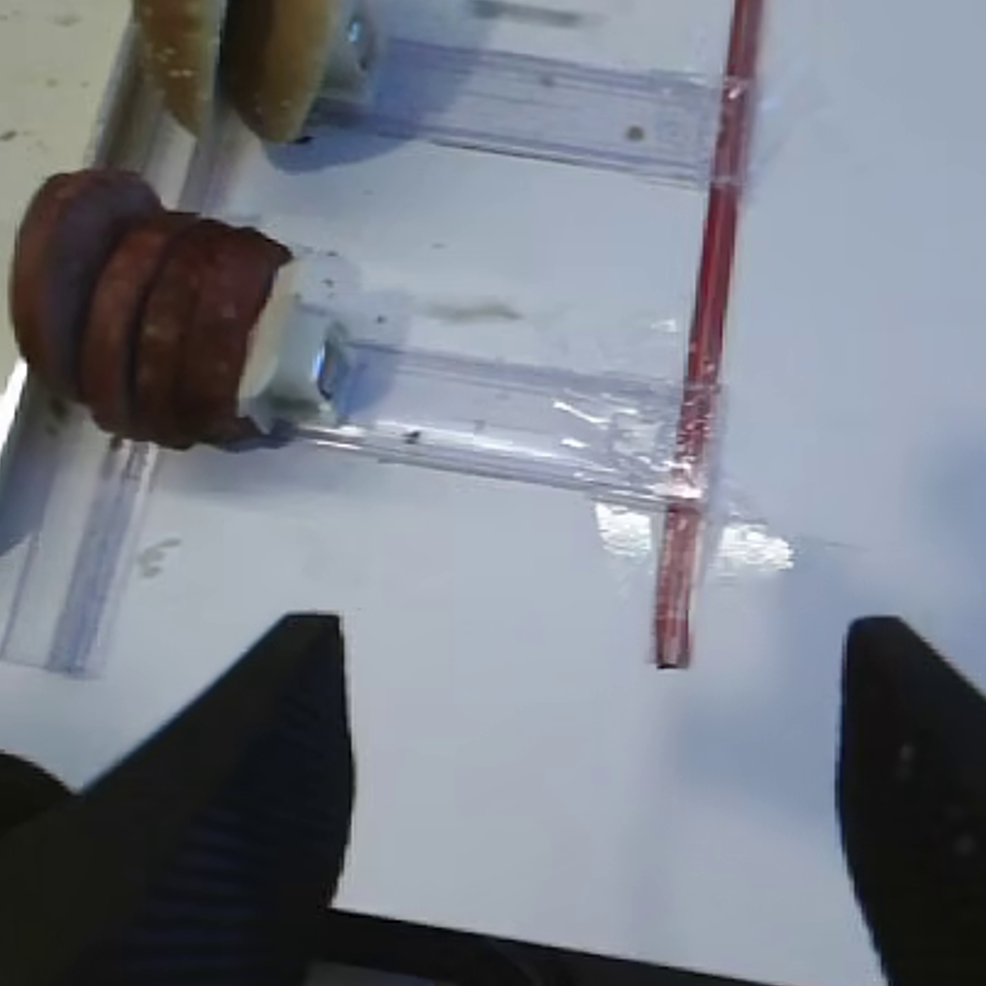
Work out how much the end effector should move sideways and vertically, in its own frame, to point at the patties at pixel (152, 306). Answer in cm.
11 left / 2 down

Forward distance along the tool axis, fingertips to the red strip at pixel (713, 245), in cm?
27

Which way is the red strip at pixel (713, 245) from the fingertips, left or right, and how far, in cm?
4 right

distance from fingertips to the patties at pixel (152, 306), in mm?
230

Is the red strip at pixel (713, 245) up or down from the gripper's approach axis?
down

